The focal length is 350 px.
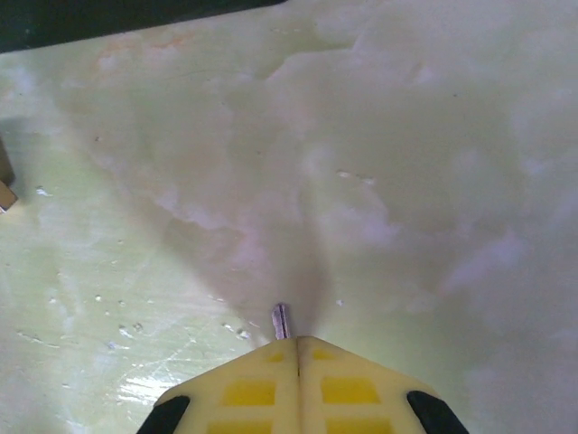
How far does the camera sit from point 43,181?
0.116 metres

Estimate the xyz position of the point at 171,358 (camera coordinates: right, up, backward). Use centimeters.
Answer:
(-3.6, -4.2, -10.5)

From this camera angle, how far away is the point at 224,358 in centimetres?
10.2

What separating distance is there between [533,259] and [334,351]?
0.056 metres

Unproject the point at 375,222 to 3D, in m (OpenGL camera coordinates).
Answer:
(0.023, -0.001, -0.097)

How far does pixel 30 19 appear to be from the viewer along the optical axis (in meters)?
0.121

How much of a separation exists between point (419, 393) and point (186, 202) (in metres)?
0.079

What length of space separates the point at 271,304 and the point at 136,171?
0.194 ft

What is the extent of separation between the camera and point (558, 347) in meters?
0.087

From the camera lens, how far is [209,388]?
0.218 ft

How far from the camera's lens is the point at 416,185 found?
9.5 centimetres

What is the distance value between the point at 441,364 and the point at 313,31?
0.327ft

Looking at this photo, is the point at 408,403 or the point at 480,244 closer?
the point at 408,403

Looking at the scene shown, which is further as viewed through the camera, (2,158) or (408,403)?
(2,158)

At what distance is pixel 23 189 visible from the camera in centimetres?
11.7

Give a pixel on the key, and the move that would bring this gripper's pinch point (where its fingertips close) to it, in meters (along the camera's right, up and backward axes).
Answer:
(281, 319), offset (-0.005, 0.008, -0.007)

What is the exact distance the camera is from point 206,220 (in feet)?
0.345
